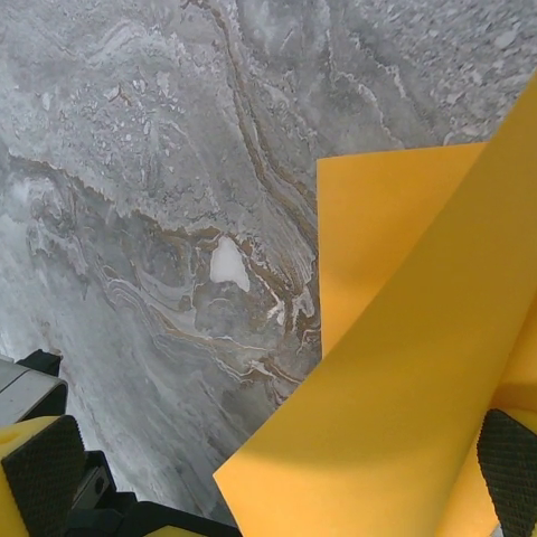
The Euclidean distance from the gripper fingertips to the orange-yellow paper at pixel (x=445, y=299) is four centimetres.
